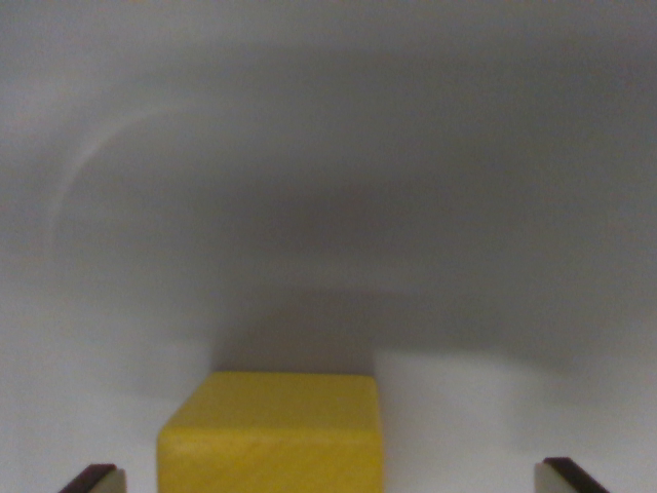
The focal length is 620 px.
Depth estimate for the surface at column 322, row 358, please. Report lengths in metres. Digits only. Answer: 0.162
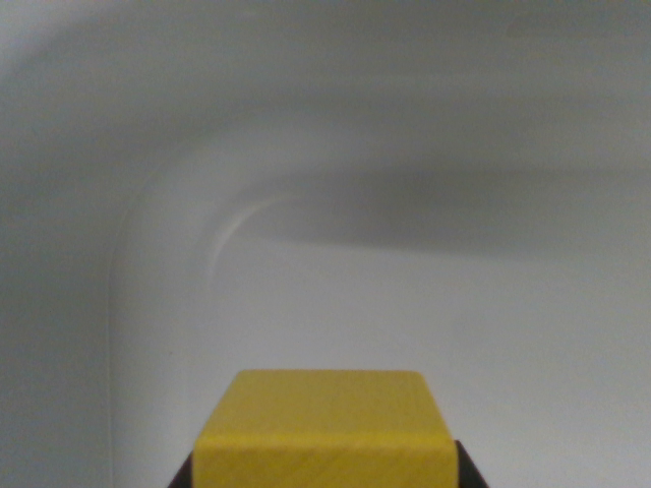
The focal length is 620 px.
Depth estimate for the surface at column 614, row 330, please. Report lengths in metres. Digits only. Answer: 0.251
